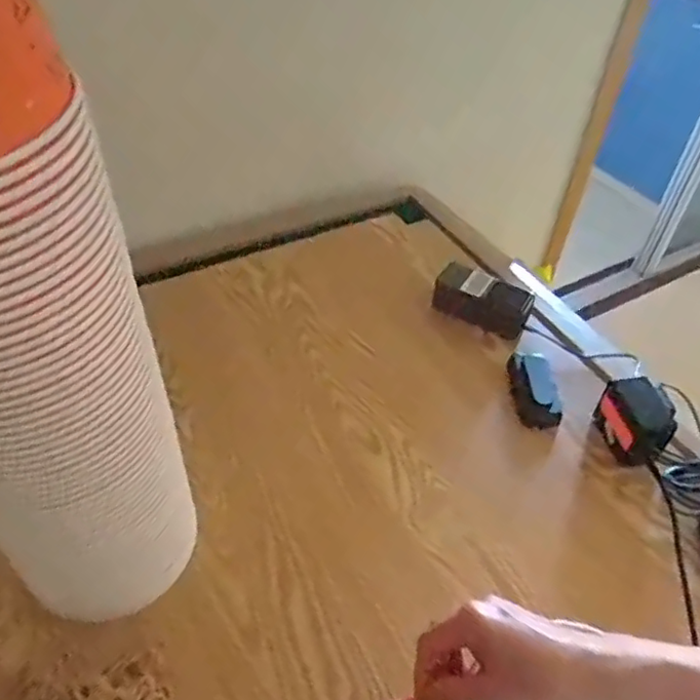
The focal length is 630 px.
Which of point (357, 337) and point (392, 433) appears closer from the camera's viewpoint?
point (392, 433)

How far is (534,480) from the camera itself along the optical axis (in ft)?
2.35

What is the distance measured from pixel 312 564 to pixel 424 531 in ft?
0.40

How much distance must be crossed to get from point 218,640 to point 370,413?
31.0cm

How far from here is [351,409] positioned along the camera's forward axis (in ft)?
2.55

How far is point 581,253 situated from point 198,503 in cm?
193.4

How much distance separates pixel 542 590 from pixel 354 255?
551 millimetres

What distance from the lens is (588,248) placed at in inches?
88.26

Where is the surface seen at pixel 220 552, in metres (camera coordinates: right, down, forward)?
(-0.130, 0.202, 0.633)

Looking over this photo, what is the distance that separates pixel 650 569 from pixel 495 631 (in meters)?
0.32

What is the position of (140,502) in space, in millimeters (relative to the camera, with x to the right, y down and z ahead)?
(-185, 134, 558)

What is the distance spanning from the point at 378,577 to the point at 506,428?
0.795 ft

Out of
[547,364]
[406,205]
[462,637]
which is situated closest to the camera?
[462,637]

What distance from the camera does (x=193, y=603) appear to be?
23.39 inches

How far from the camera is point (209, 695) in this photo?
1.759 ft

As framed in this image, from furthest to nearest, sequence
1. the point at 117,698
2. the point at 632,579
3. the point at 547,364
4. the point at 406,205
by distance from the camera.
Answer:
1. the point at 406,205
2. the point at 547,364
3. the point at 632,579
4. the point at 117,698

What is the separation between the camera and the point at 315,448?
2.415ft

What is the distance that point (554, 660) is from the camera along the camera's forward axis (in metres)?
0.39

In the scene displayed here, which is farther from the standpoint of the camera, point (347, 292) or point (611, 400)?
point (347, 292)

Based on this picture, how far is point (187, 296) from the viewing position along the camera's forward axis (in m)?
0.89

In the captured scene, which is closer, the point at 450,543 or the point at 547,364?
the point at 450,543

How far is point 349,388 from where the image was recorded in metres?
0.80

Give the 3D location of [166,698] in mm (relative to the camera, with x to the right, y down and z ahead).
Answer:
(-152, 288, 525)
